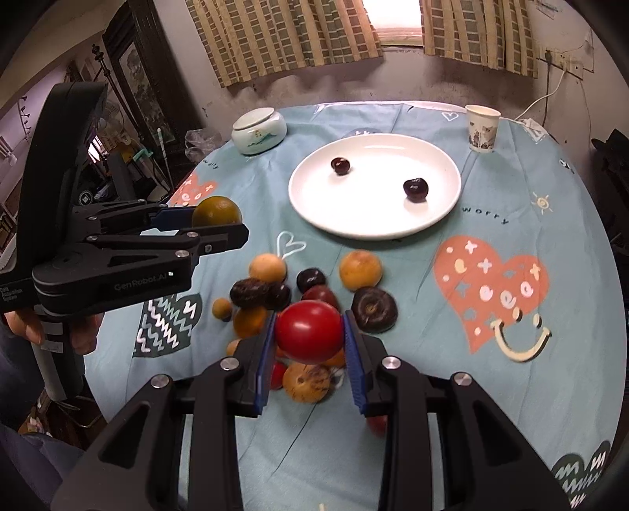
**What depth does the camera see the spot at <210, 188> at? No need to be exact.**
~0.48 meters

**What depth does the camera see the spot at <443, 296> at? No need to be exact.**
~0.22 meters

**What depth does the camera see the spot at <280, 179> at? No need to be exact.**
~0.42 meters

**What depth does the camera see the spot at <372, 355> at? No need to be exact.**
~0.08 meters

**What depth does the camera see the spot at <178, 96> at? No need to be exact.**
~1.14 meters

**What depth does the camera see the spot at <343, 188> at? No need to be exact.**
~0.36 meters

